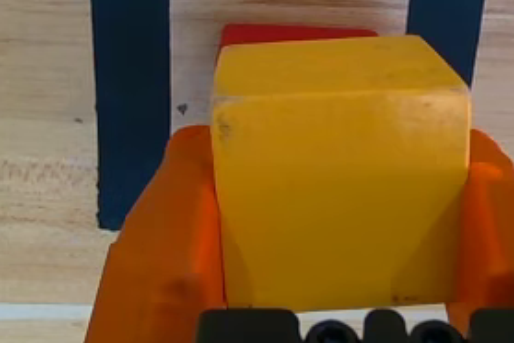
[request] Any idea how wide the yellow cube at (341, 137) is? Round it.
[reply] 4 centimeters
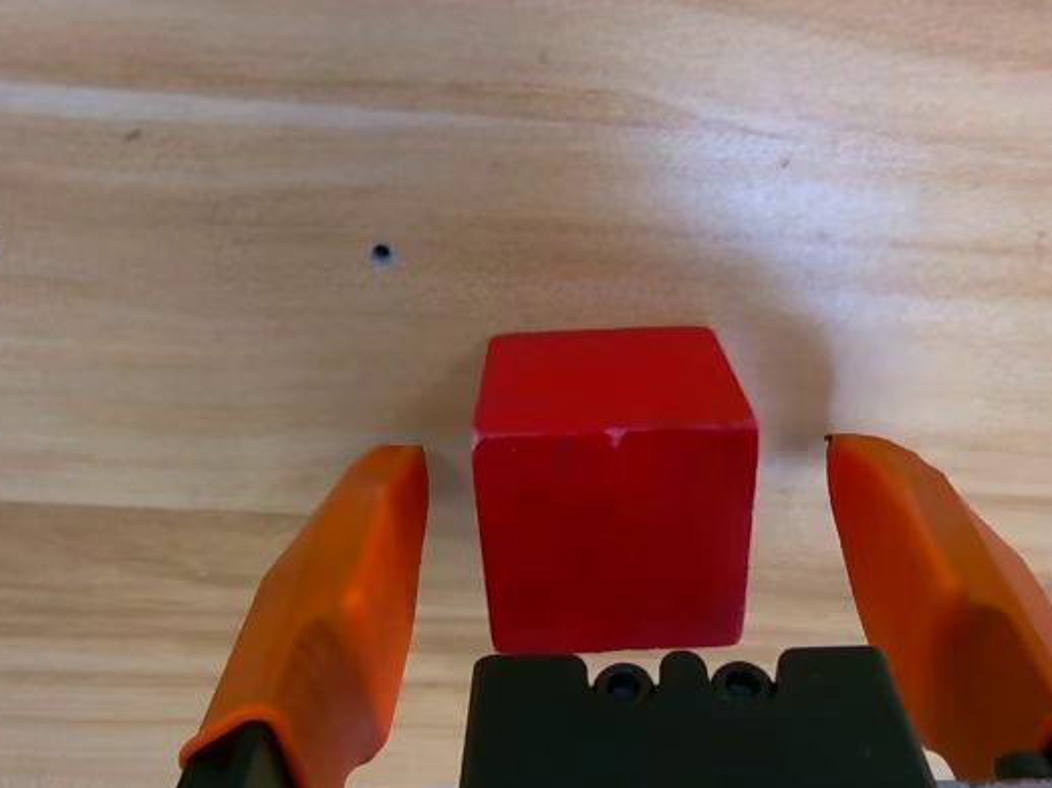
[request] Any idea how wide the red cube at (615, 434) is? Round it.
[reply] 4 centimeters
